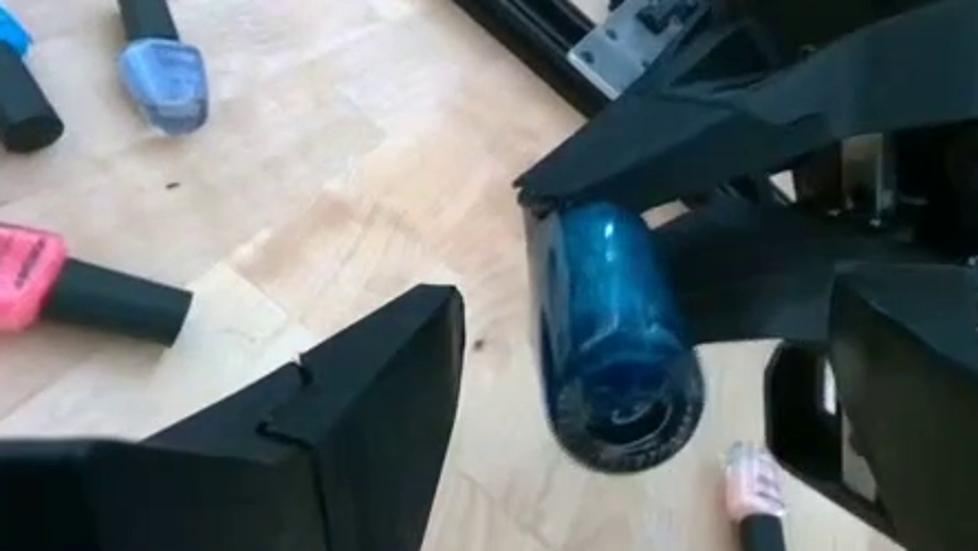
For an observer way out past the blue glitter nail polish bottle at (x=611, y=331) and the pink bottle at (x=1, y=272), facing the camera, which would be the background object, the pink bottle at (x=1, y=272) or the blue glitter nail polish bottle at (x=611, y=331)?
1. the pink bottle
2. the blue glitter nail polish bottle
2.
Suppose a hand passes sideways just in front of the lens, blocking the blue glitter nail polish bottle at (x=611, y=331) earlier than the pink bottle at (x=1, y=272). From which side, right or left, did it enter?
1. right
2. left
1.
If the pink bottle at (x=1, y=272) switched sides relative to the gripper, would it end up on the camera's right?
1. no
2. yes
2.
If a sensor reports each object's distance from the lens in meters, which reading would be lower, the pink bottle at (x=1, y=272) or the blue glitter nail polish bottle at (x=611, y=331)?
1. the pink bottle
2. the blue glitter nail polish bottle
2.
